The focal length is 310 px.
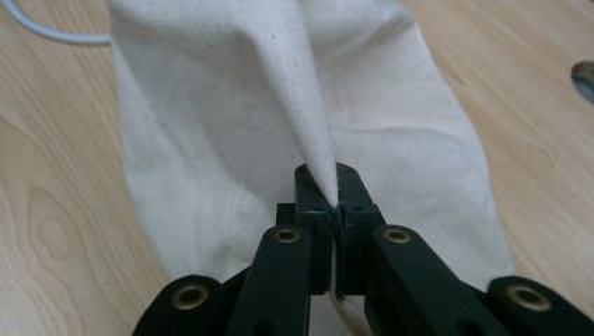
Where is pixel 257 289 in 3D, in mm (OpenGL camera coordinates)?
(-7, -22, -55)

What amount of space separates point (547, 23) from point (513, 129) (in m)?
0.132

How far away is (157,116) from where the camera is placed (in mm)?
178

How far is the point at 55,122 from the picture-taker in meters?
0.183

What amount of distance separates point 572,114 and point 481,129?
83 mm

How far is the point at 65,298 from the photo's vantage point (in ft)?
0.488

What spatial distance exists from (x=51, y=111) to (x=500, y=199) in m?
0.289

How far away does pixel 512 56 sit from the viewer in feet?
0.820

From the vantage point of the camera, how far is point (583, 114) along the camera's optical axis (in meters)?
0.234

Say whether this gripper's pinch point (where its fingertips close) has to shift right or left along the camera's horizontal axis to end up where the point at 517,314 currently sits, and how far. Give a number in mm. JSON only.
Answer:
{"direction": "right", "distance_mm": 29}

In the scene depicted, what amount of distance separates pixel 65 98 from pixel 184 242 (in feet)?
0.406

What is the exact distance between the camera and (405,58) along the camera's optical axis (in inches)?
8.31

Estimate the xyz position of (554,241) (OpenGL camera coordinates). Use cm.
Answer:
(16.2, -4.6, -19.0)

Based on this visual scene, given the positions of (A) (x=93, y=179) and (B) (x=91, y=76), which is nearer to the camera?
(A) (x=93, y=179)

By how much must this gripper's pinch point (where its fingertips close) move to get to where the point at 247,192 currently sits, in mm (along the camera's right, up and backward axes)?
(-36, -7, -55)

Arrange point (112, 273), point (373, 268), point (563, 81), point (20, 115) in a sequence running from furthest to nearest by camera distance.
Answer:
point (563, 81)
point (20, 115)
point (112, 273)
point (373, 268)

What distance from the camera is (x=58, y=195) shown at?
0.548ft

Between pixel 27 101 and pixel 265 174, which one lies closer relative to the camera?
pixel 265 174

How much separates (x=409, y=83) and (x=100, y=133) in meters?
0.202

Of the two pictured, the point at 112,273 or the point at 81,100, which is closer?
the point at 112,273

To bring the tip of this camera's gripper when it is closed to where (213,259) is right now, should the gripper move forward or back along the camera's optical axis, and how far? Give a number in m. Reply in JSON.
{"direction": "forward", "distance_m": 0.043}

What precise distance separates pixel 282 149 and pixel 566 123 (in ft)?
0.731

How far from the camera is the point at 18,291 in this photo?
0.485ft

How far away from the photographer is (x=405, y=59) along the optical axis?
0.211 m

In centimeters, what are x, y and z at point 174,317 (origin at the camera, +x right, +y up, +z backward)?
(-2.1, -2.5, -5.1)

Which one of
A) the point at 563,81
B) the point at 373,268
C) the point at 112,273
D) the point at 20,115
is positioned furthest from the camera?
the point at 563,81

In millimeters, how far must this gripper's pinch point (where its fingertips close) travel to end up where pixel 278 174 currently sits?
55
